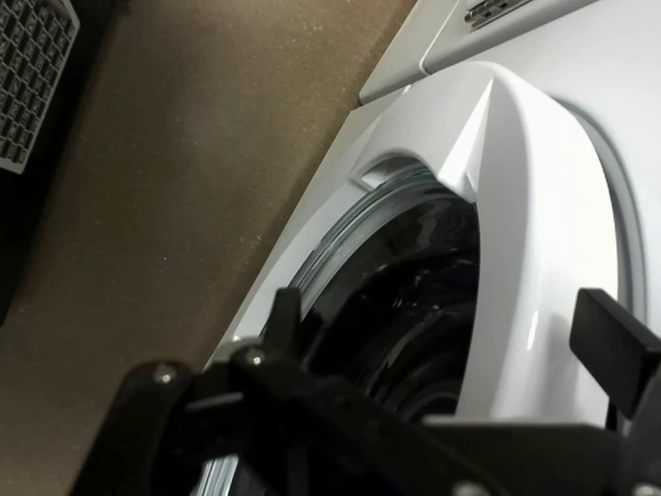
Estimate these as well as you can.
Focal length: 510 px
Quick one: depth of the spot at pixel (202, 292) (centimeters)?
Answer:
89.6
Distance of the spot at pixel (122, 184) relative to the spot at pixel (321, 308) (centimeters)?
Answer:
47.7
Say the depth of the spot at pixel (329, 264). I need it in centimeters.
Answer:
53.3
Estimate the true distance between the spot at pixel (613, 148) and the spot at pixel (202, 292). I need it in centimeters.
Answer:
75.9
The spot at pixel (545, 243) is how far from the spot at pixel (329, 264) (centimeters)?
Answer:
35.8
